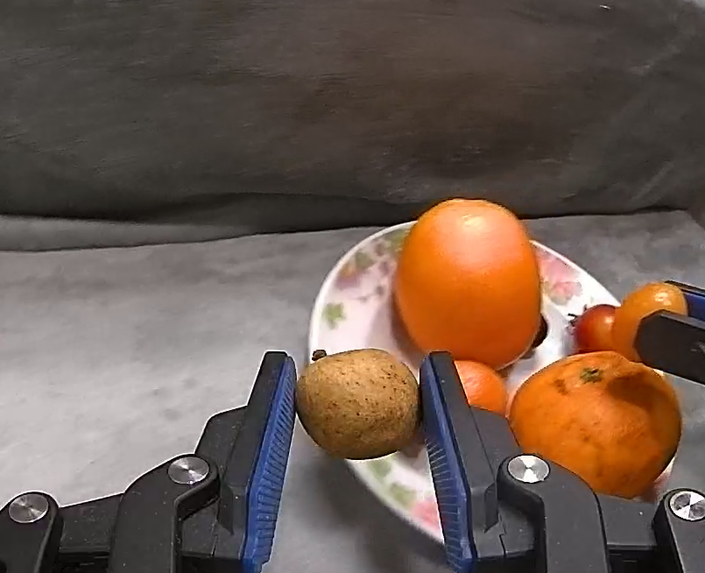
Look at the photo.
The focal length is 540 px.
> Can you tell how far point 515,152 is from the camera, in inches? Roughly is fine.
12
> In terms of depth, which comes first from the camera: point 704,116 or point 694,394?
point 694,394
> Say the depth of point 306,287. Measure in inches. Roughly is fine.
10
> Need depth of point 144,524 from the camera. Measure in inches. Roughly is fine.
3
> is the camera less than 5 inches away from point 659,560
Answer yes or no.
Yes
